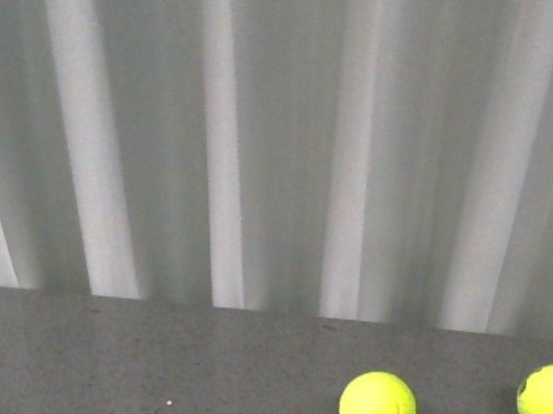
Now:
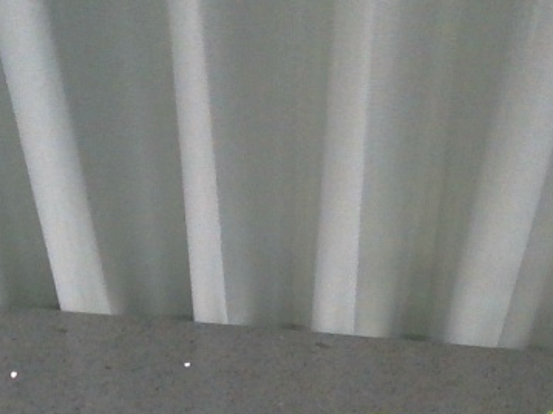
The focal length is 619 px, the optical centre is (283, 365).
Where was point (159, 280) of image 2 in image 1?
[183, 269]
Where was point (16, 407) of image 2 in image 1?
[57, 369]
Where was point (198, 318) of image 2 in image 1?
[217, 304]
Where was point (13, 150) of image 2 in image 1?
[59, 149]
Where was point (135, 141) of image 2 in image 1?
[167, 142]
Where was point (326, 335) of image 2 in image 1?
[332, 320]
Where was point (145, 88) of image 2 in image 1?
[179, 96]
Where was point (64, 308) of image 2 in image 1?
[95, 292]
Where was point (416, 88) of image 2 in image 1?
[413, 99]
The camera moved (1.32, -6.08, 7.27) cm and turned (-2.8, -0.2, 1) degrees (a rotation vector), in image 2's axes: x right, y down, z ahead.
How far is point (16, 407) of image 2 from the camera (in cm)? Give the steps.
In image 1: (57, 369)
Lens distortion: small
With the camera's turn undone = (57, 369) rotated by (2.8, 0.2, -1) degrees = (59, 343)
Shift in y = 343 - 407 = -64 px
Pixels from centre = 343 - 365 = -22 px
Depth = (focal length · move down - pixels from centre · move ahead) / shift = (619 · (-6.08) - (-22) · 7.27) / (-64) = (-3763.52 - (-159.94)) / (-64) = -3603.58 / (-64) = 56.3 cm
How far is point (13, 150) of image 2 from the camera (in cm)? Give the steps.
In image 1: (59, 149)
Lens distortion: small
With the camera's turn undone = (59, 149) rotated by (2.8, 0.2, -1) degrees = (53, 119)
Shift in x = 53 - 13 = 40 px
Pixels from centre = 53 - 283 = -230 px
Depth = (focal length · move right - pixels from centre · move ahead) / shift = (619 · 1.32 - (-230) · 7.27) / 40 = (817.08 - (-1672.1)) / 40 = 2489.18 / 40 = 62.2 cm
